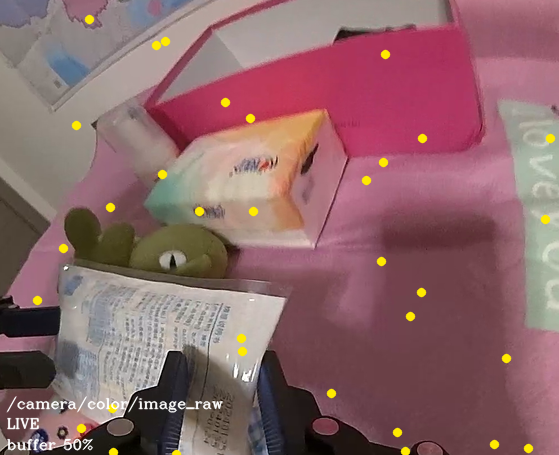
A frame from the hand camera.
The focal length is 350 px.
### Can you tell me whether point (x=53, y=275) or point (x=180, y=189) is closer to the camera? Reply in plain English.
Point (x=53, y=275) and point (x=180, y=189) differ in depth, and the closer of them is point (x=180, y=189).

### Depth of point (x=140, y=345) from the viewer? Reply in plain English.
Looking through the camera, point (x=140, y=345) is about 0.127 metres away.

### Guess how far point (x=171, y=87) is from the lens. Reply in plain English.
From where the picture was taken, point (x=171, y=87) is about 0.332 metres away.

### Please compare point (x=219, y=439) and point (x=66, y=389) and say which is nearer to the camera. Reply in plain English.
Of point (x=219, y=439) and point (x=66, y=389), the lower depth value goes to point (x=219, y=439).

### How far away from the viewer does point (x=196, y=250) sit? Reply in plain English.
Point (x=196, y=250) appears at a camera distance of 0.209 metres.

